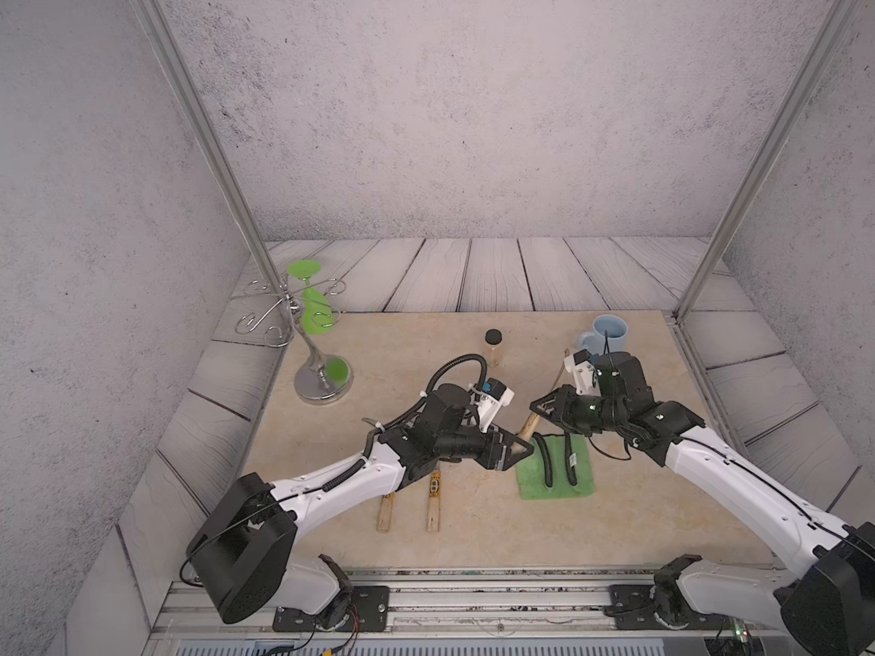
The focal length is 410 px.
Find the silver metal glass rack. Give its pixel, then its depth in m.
(320, 378), 1.070 m
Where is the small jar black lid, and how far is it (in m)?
(493, 336), 1.055 m
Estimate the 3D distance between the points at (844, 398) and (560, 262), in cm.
66.0
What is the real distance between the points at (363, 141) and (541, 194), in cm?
42.3
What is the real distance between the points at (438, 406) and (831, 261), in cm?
77.2
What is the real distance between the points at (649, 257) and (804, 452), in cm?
57.5
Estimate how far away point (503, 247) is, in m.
1.105
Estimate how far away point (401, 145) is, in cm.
90.5
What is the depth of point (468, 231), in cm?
107.0
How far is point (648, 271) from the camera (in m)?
1.165
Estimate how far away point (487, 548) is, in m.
0.824
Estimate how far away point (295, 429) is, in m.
0.999
